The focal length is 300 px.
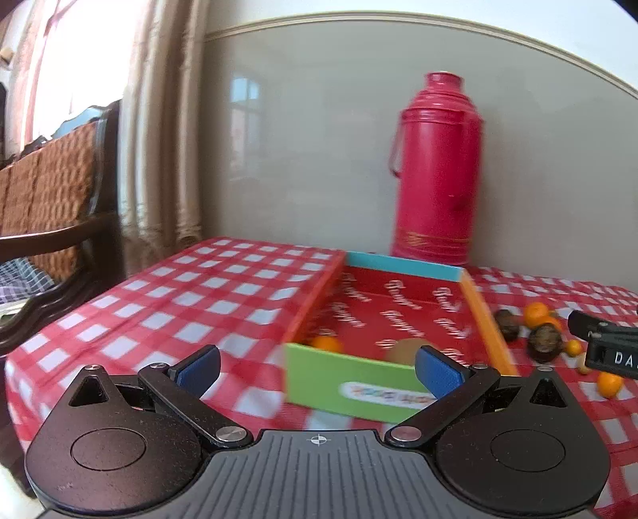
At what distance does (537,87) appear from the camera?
0.412 m

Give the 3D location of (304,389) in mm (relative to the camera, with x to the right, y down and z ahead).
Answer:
(-10, 81, 202)

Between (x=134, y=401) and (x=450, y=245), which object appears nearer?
(x=134, y=401)

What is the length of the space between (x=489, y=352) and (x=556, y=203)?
508 mm

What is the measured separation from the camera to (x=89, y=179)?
57.8 cm

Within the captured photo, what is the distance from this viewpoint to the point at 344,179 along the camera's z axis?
1.953ft

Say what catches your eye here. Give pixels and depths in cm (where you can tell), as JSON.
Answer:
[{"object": "curtain", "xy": [168, 140], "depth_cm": 56.7}, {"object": "cardboard box", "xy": [351, 383], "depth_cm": 18.8}, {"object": "dark wooden chair", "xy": [52, 200]}, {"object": "brown kiwi", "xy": [403, 351], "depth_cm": 22.0}]

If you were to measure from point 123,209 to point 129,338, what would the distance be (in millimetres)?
444

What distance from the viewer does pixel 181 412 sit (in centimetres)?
6.6

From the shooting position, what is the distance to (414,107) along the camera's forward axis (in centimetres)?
39.8

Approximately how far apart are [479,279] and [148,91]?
0.763 m

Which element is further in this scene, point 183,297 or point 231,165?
point 231,165

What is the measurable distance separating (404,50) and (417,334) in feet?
1.833

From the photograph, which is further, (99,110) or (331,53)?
(99,110)

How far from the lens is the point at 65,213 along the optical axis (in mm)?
591

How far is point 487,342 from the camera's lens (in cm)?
22.7

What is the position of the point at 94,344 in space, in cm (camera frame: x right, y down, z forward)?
(-23.7, 7.3, 24.4)

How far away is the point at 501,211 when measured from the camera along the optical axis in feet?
1.730
